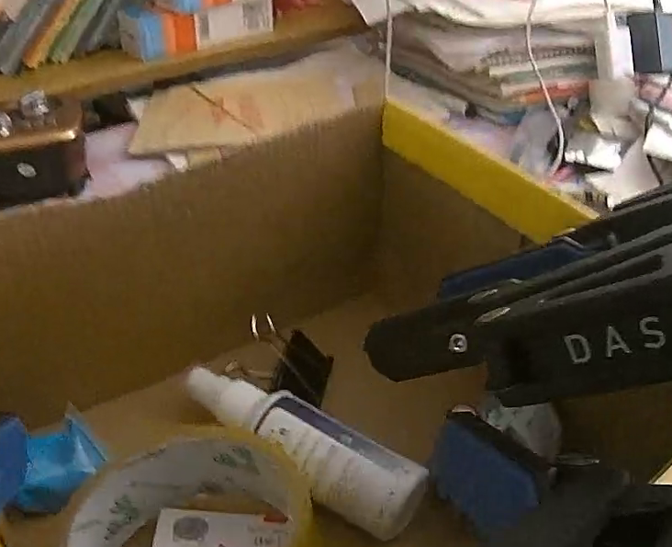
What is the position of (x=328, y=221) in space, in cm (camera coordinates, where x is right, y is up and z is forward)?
(-0.4, 2.6, 34.0)

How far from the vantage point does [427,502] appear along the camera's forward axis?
0.916 ft

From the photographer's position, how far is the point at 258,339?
356 millimetres

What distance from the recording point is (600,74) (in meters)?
0.601

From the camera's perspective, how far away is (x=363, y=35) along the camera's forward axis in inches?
27.30

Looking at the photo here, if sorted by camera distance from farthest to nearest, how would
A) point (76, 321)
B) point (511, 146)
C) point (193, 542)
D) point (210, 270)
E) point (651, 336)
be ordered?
point (511, 146)
point (210, 270)
point (76, 321)
point (193, 542)
point (651, 336)

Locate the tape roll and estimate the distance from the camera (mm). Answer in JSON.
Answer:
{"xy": [196, 510], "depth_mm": 256}

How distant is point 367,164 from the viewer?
1.110ft

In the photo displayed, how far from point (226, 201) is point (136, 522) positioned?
0.142 meters

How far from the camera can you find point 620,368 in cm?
11.4

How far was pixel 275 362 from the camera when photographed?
1.072 feet

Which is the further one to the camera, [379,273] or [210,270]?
[379,273]

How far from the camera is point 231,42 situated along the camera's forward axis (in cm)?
63.1

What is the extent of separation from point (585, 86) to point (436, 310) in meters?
0.526

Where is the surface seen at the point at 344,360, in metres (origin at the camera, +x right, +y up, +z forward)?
(0.005, -0.044, 0.350)

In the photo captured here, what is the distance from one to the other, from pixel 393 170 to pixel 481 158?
0.061 metres

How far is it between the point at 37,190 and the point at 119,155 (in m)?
0.088

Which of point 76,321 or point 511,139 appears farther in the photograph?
point 511,139
